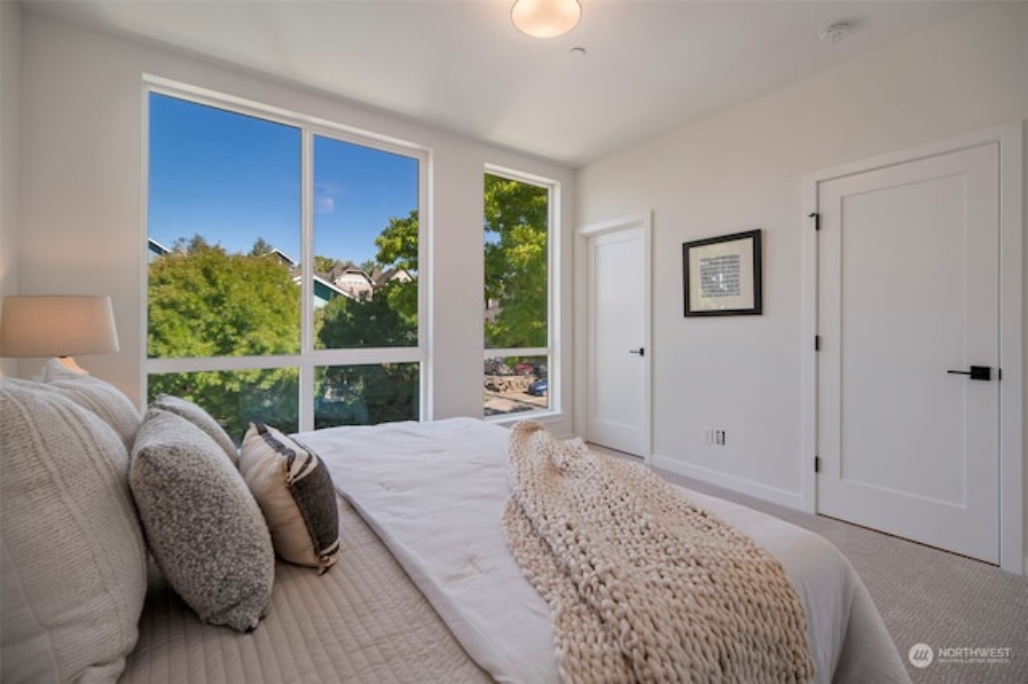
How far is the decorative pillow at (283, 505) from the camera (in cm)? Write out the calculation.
Edge pixels: (261, 423), (326, 572)
Actual span ≈ 37.7 cm
Span in pixels = √((326 − 261)² + (572 − 423)²) = 163 px
Focal length ≈ 460 px
Depth = focal length × actual span / span in pixels = 460 × 37.7 / 163 = 106.4 cm
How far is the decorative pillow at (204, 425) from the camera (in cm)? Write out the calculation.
Edge pixels: (156, 396), (239, 449)
Actual span ≈ 28.6 cm
Span in pixels = √((239 − 156)² + (449 − 396)²) = 98 px
Depth = focal length × actual span / span in pixels = 460 × 28.6 / 98 = 134.2 cm
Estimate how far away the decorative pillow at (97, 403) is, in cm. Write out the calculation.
Edge pixels: (44, 363), (137, 430)
Actual span ≈ 27.4 cm
Span in pixels = √((137 − 44)² + (430 − 363)²) = 115 px
Depth = focal length × actual span / span in pixels = 460 × 27.4 / 115 = 109.6 cm
